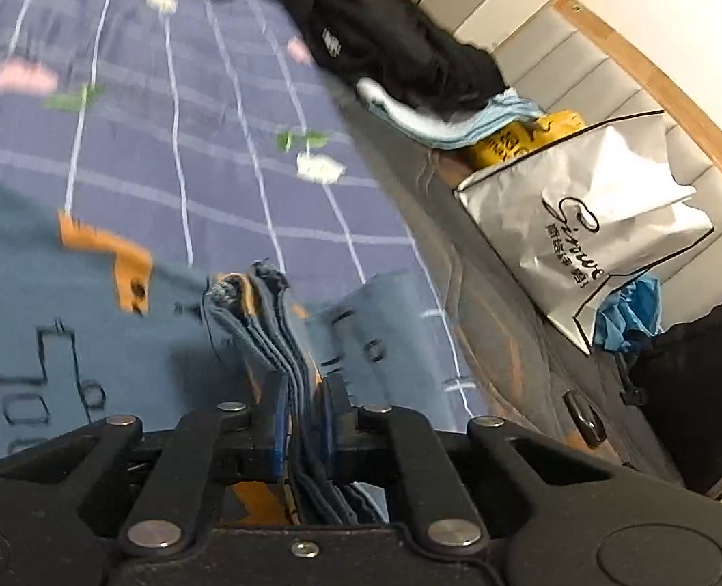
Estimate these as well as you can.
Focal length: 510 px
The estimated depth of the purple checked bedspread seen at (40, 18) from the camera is 27.2 centimeters.
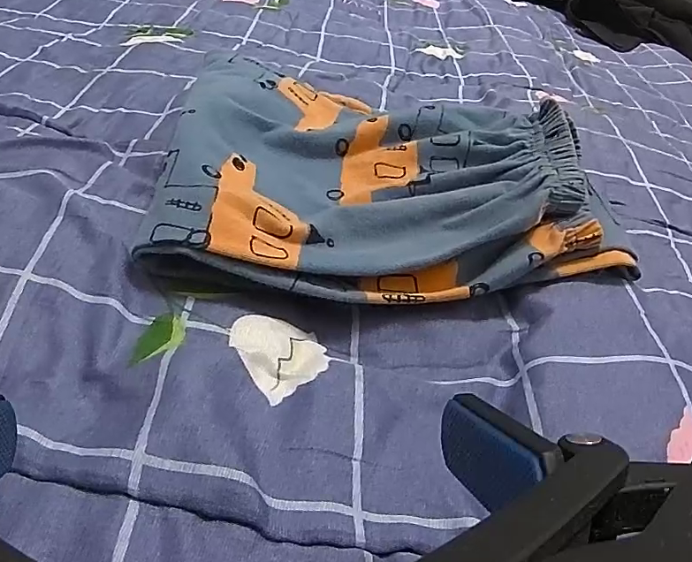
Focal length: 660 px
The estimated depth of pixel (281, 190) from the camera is 30.2 centimeters.
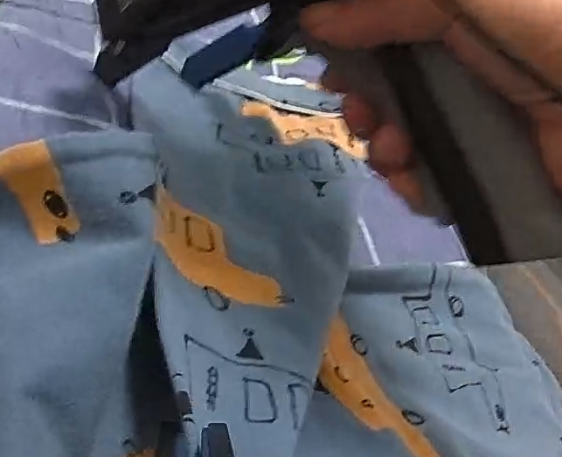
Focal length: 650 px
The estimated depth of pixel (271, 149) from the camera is 32.8 centimeters.
